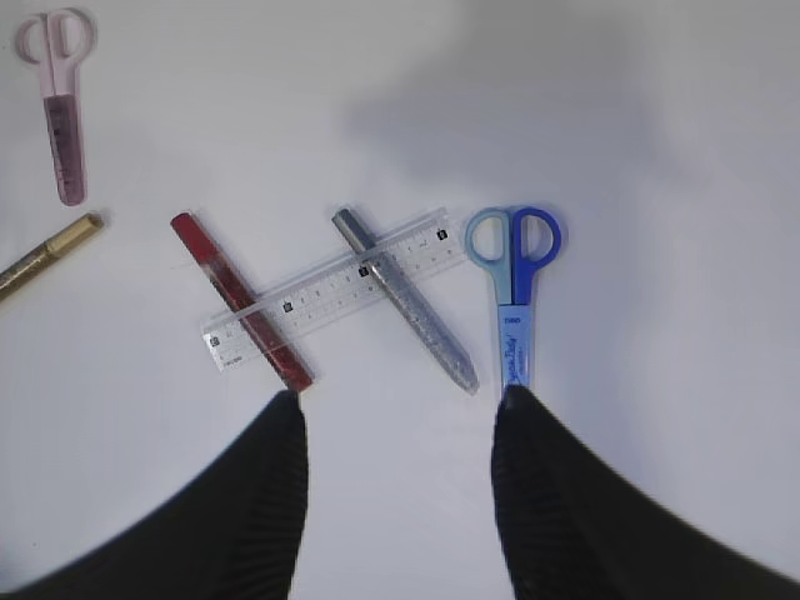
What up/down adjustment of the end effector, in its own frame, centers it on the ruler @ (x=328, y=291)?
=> Down: 82 millimeters.
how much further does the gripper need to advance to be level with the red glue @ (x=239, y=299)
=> 233 millimeters.
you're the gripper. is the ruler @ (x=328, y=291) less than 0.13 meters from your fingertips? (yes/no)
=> No.
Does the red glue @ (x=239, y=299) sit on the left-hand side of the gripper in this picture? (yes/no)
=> Yes.
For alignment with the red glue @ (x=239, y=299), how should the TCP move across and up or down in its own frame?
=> Left: 91 millimeters; down: 92 millimeters.
